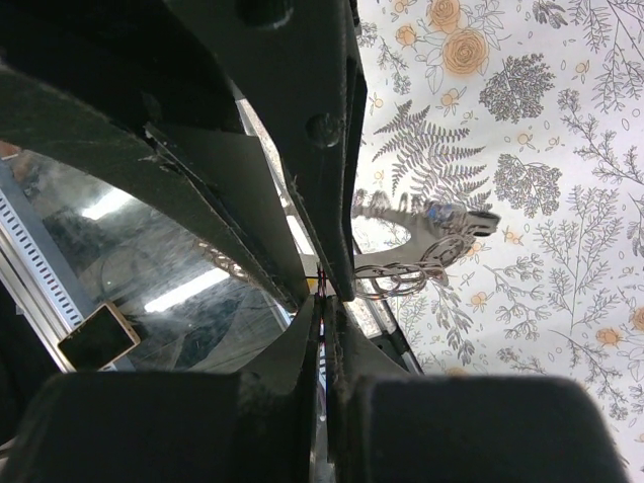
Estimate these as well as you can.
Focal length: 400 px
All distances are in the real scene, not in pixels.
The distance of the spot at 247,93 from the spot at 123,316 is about 62.4 centimetres.
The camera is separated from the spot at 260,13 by 5.4 centimetres.
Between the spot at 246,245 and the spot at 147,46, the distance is 5.5 centimetres.
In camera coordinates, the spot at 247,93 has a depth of 6.8 centimetres.
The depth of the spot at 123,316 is 60.2 centimetres.
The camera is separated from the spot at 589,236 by 38.1 centimetres.
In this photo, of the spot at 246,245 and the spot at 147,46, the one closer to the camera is the spot at 147,46.
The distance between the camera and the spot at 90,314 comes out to 62.7 centimetres.
